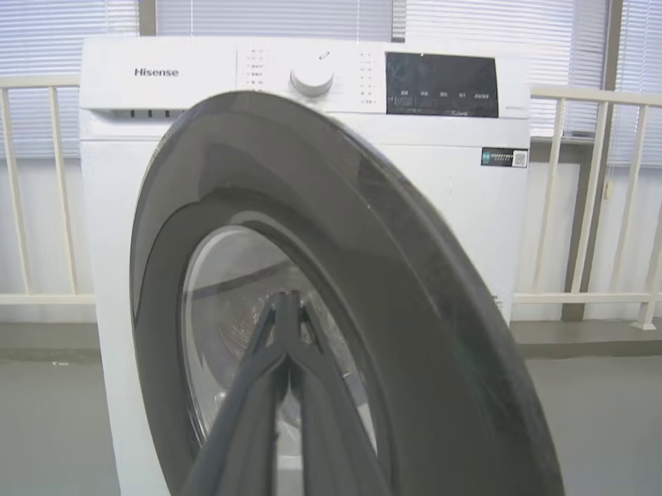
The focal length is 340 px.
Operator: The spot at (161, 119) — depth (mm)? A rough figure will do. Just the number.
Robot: 411
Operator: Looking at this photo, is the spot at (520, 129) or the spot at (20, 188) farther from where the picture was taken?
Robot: spot at (20, 188)
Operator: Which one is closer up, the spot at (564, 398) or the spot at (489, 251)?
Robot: spot at (489, 251)
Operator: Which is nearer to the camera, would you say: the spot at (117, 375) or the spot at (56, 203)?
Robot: spot at (117, 375)
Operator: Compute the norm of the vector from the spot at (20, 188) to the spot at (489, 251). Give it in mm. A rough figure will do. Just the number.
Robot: 1409
